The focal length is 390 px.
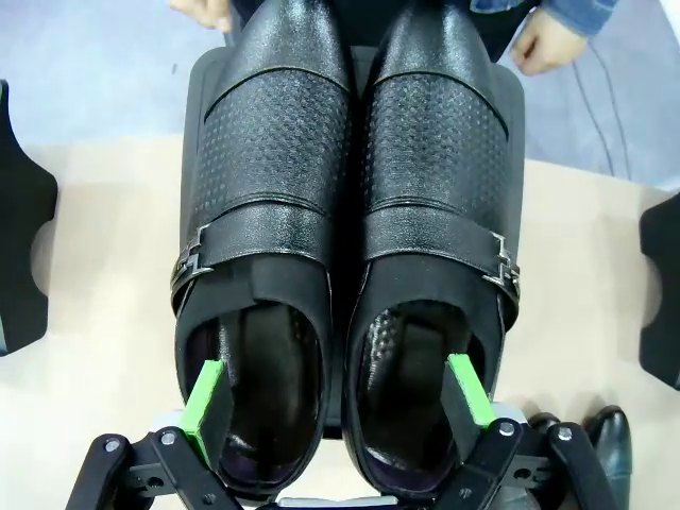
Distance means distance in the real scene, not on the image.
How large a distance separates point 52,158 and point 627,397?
2.187 feet

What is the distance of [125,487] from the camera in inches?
3.22

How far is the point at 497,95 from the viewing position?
0.177 meters

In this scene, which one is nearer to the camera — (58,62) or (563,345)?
(563,345)

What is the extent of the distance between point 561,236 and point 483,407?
0.929 feet

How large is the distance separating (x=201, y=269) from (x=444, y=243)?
9.6 cm

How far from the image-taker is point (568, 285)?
0.318 meters

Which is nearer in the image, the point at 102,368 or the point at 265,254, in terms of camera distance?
the point at 265,254

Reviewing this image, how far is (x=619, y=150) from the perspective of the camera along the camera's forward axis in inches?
46.94

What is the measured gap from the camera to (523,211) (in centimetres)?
32.6

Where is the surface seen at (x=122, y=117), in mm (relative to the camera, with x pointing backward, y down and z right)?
(-1241, -548, -826)

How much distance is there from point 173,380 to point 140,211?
157 mm

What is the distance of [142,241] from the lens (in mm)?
321

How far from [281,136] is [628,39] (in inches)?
81.90

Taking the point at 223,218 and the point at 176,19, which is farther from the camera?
the point at 176,19

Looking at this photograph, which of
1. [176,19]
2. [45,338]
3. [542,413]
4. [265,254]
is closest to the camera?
[265,254]

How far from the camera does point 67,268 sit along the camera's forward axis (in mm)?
317

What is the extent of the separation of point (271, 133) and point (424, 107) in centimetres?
7.0

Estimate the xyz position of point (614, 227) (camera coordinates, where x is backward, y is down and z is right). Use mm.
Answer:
(-324, -34, 283)

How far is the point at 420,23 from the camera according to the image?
17.6 cm

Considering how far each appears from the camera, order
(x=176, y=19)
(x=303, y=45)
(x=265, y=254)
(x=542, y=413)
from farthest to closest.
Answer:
1. (x=176, y=19)
2. (x=542, y=413)
3. (x=303, y=45)
4. (x=265, y=254)

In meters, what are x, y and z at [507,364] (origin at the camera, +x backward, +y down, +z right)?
(-0.309, 0.091, 0.148)

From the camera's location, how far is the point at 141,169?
0.330 metres
